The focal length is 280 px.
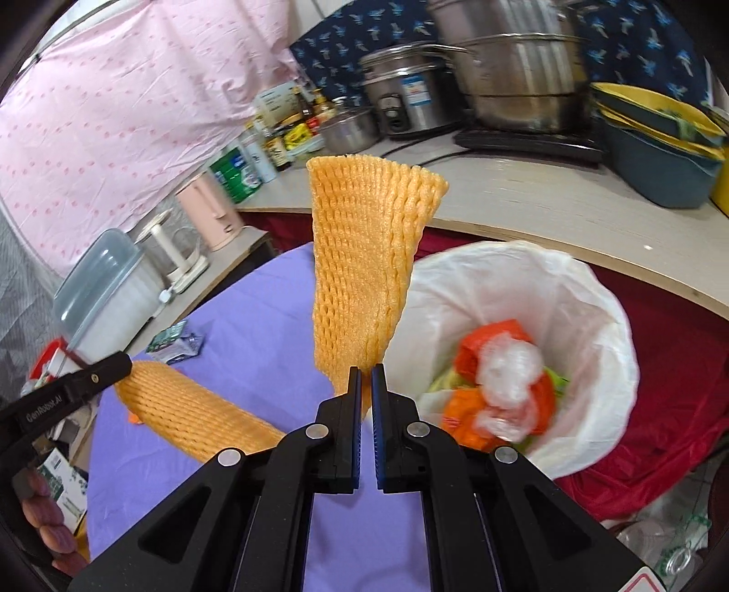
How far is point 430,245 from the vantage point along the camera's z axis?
0.462m

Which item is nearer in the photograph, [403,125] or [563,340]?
[563,340]

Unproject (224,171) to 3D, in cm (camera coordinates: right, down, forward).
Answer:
(-48.6, -46.1, 79.9)

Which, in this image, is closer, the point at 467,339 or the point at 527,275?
the point at 527,275

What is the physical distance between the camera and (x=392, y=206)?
11.1 cm

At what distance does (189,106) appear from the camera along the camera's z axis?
66.9cm

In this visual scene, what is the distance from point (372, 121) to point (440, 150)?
0.942ft

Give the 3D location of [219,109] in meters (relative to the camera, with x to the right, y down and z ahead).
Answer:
(-0.558, -0.749, 0.769)

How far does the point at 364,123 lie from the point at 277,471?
32.05 inches

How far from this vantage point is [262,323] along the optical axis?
15.60 inches

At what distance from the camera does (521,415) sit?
0.732 feet

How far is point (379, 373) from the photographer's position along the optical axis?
11.4cm

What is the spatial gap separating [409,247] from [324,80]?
1240mm

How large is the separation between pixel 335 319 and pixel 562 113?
48.3cm

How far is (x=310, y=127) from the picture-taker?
0.900m

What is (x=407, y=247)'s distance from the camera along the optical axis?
0.363 feet

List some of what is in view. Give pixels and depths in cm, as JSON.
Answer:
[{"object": "white-lined bin", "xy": [592, 292], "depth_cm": 19.9}]

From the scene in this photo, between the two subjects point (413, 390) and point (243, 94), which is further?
point (243, 94)
